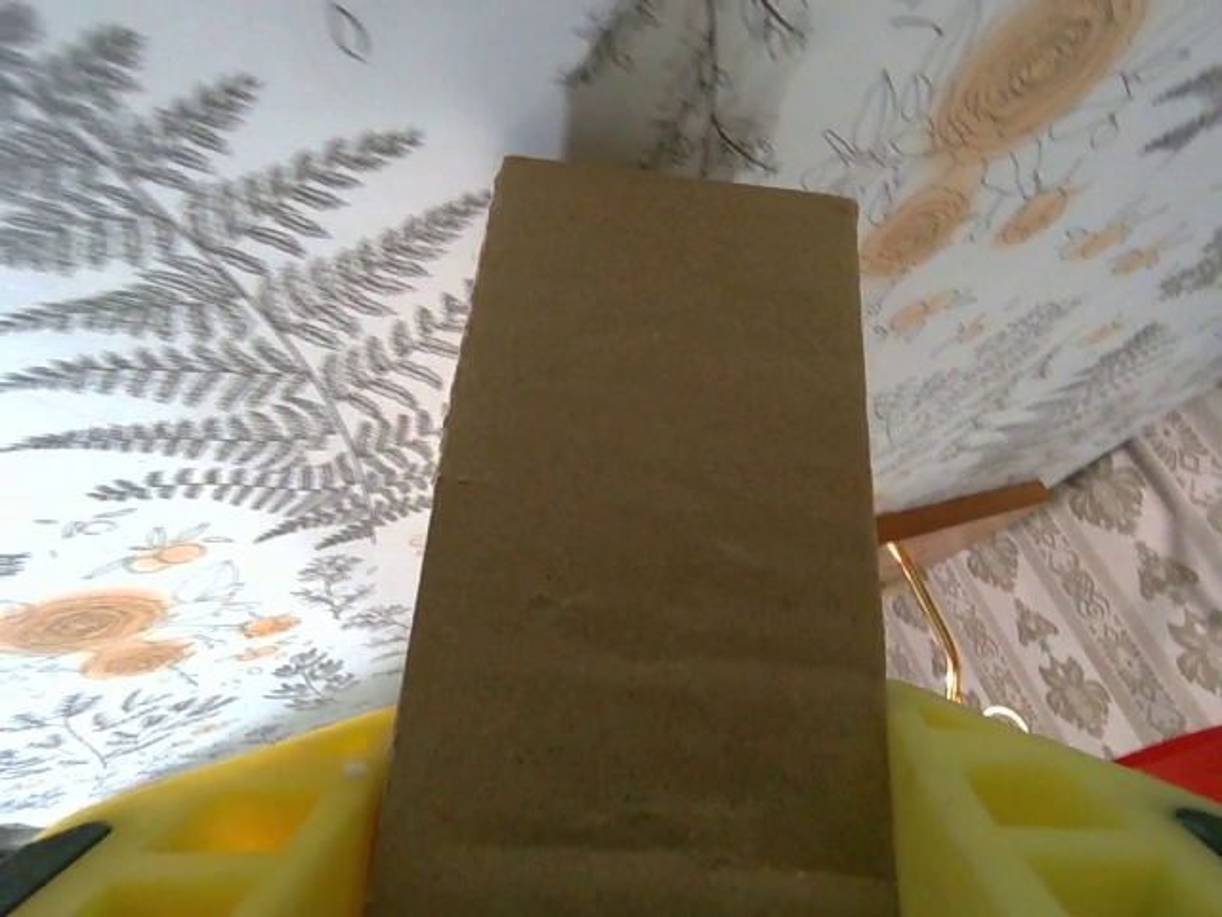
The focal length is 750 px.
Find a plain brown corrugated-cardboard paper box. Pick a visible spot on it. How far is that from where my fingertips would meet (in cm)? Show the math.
Where the fingertips would meet: at (631, 732), depth ≈ 9.4 cm
Plain brown corrugated-cardboard paper box: at (642, 711), depth ≈ 7.8 cm
Ahead = object depth − fingertip depth = 7.8 − 9.4 = -1.6 cm
Right of the fingertips ≈ 0.1 cm
Down from the fingertips ≈ -0.8 cm
Total distance = √(ahead² + right² + down²) = √((-1.6)² + 0.1² + (-0.8)²) = 1.8 cm
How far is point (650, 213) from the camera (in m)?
0.101
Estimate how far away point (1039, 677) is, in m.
0.673
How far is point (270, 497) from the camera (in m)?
0.172
